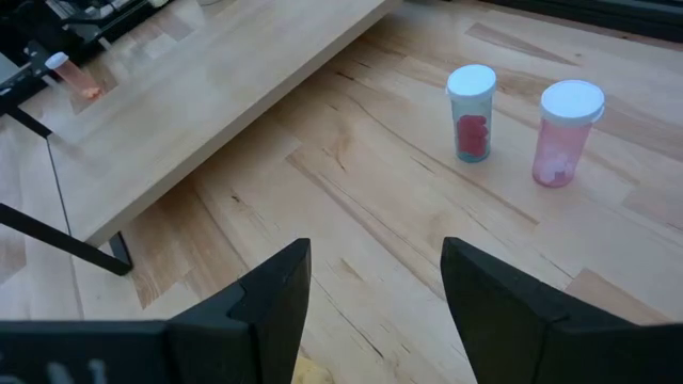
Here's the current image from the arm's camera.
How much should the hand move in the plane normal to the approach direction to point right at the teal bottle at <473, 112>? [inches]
right: 2.5 / up: 1.1
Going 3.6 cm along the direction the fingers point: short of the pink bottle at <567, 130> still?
Yes
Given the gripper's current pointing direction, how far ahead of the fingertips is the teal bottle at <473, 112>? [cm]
11.0
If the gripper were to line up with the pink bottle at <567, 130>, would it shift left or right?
right
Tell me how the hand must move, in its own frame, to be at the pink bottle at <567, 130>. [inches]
right: 3.9 / up: 0.9 / forward: 3.0
